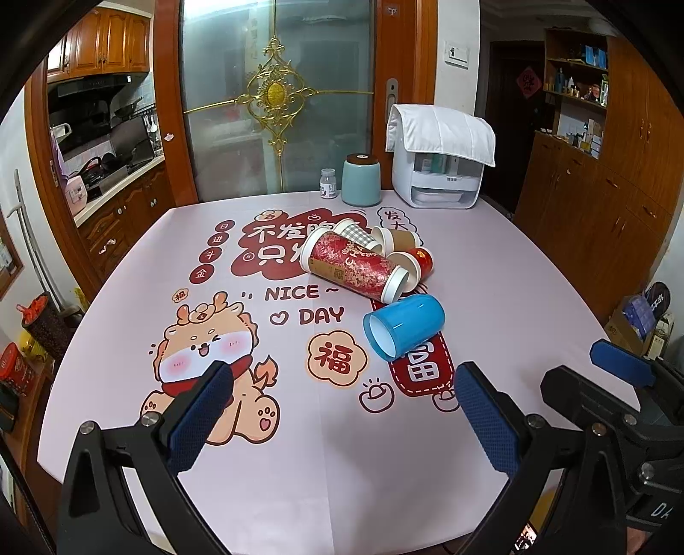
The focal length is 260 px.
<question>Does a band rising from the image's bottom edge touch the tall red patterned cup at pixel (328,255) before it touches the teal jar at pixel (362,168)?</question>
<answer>yes</answer>
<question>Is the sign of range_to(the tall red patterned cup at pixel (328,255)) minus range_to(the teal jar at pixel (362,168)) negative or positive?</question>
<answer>negative</answer>
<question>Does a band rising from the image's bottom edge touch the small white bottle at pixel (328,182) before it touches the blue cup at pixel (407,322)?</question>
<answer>no</answer>
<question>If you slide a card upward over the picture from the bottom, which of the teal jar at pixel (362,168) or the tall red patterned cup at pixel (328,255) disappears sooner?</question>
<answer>the tall red patterned cup</answer>
